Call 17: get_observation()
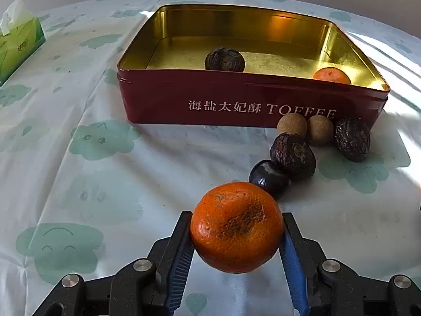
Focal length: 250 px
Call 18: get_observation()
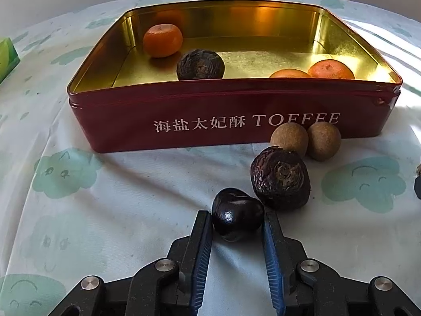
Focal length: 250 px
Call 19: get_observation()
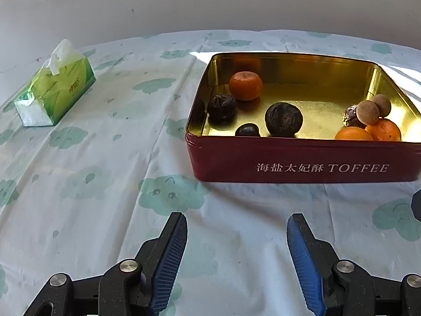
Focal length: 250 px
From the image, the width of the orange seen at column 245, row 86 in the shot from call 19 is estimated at 4 centimeters.
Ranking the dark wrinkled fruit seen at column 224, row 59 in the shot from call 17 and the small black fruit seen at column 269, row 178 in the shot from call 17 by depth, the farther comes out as the dark wrinkled fruit.
